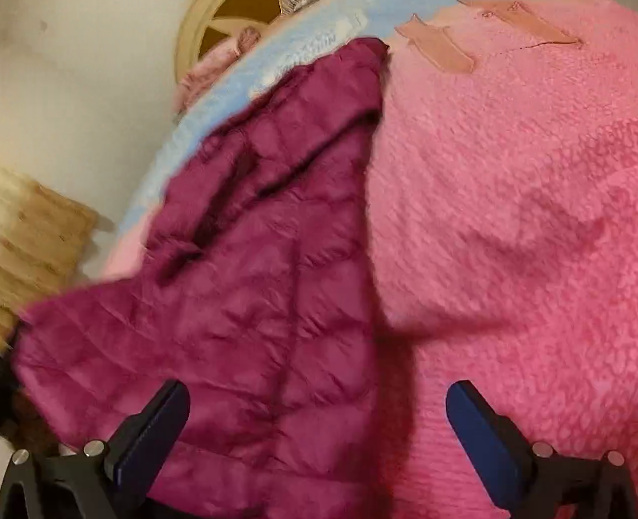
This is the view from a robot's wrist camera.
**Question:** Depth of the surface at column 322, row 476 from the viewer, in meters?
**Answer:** The surface at column 322, row 476 sits about 0.159m away.

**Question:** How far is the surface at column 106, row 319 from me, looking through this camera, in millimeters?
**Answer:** It's roughly 344mm from the lens.

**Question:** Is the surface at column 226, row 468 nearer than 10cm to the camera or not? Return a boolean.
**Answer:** False

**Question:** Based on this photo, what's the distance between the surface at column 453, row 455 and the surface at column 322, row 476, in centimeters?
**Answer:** Around 8.3cm, point to point.

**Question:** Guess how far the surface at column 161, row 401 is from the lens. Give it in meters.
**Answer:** 0.082m or so.

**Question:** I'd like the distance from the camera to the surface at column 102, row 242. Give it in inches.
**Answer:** Depth: 65.1in.

